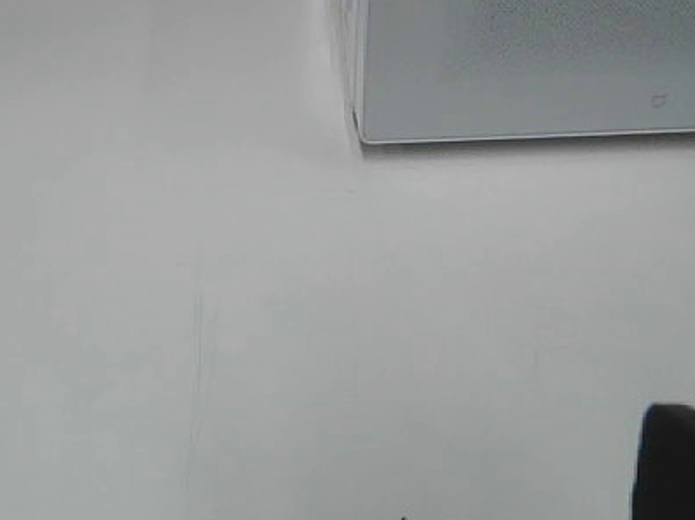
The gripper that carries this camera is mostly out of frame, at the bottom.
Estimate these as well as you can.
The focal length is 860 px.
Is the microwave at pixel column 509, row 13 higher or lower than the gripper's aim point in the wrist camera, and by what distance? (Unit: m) 0.037 m up
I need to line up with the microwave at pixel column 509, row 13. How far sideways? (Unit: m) 0.119 m right
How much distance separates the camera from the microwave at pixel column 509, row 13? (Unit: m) 0.469 m
